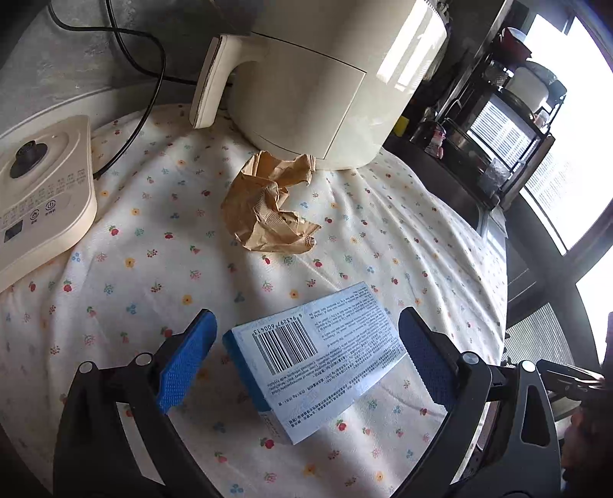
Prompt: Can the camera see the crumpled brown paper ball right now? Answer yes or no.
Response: yes

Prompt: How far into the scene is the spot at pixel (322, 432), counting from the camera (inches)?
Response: 4.1 inches

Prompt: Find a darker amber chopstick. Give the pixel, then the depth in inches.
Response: not in this picture

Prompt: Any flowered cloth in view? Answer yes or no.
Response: yes

